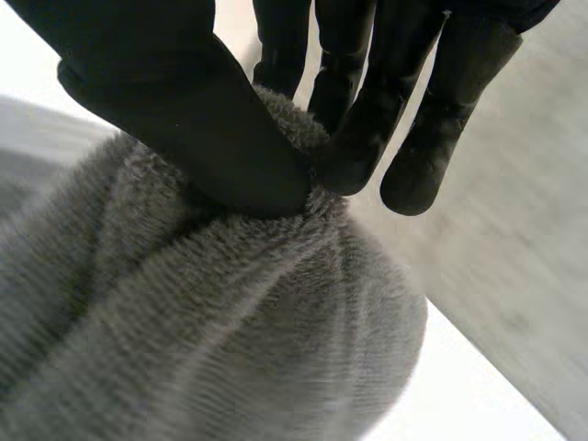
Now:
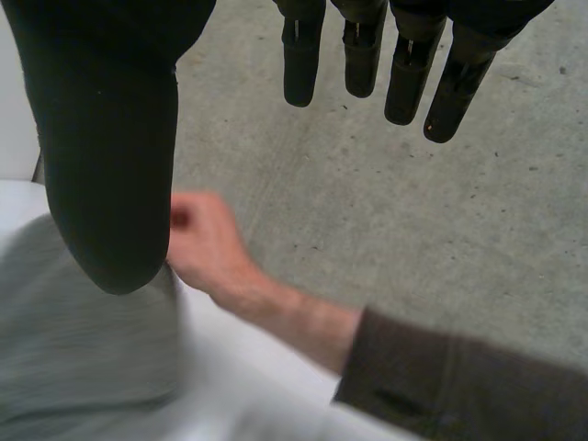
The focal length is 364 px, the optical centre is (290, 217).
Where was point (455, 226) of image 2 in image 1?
out of view
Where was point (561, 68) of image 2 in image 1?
out of view
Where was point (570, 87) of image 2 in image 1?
out of view
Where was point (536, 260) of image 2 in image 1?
out of view
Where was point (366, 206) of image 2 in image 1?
out of view
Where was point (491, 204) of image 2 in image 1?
out of view
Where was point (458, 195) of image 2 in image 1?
out of view
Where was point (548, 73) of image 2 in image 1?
out of view
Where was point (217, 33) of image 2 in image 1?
out of view
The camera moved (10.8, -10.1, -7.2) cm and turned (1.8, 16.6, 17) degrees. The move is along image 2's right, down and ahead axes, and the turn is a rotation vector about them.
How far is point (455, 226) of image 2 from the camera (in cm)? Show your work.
In image 1: out of view, so can't triangulate
Depth ≈ 60.8 cm
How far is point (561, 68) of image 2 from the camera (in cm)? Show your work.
In image 1: out of view, so can't triangulate
Depth ≈ 54.9 cm
